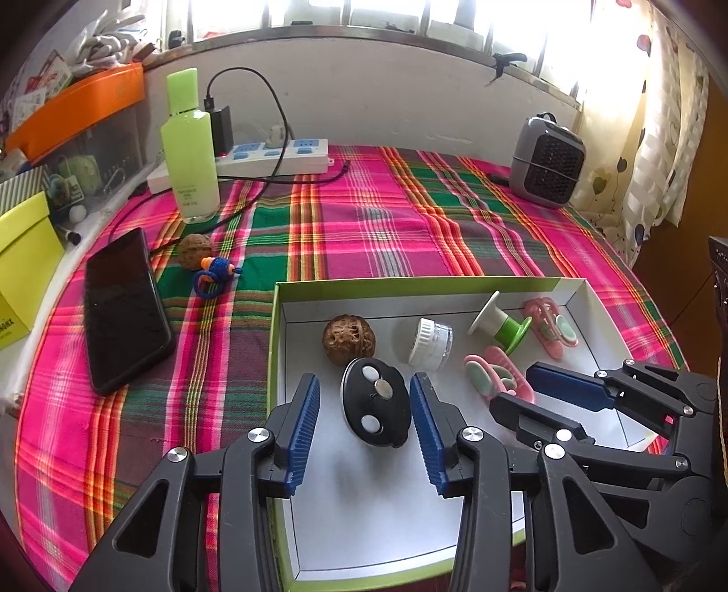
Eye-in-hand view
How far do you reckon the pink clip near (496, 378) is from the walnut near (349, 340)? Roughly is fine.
8 cm
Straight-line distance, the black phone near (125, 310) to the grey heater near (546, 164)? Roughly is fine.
50 cm
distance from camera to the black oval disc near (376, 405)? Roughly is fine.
12 cm
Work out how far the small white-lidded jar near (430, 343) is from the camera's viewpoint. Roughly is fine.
14 cm
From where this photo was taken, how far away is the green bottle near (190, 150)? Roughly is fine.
18 cm
